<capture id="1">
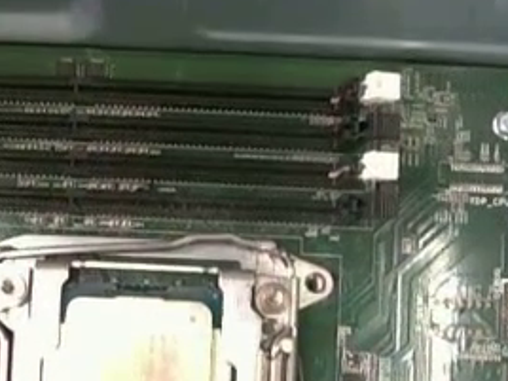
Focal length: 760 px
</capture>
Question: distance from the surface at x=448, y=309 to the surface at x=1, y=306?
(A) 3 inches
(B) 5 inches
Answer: (B)

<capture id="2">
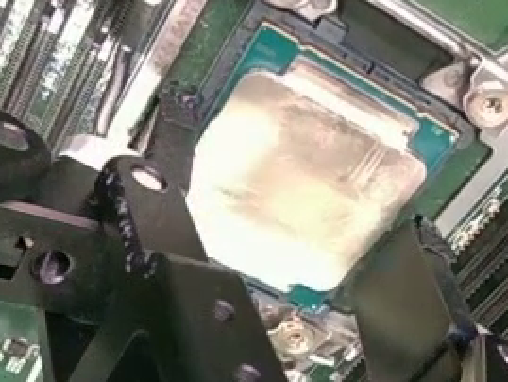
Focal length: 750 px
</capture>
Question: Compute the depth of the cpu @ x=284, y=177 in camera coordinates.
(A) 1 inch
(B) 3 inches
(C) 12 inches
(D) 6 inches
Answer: (D)

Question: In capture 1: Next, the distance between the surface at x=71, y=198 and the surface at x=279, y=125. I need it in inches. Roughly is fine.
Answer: 2 inches

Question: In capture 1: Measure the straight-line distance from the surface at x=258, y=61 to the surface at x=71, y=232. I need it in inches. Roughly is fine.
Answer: 3 inches

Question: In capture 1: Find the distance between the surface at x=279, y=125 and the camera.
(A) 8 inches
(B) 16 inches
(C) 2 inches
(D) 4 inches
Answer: (A)

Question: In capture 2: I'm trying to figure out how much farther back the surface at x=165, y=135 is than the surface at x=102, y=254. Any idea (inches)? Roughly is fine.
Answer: 1 inch

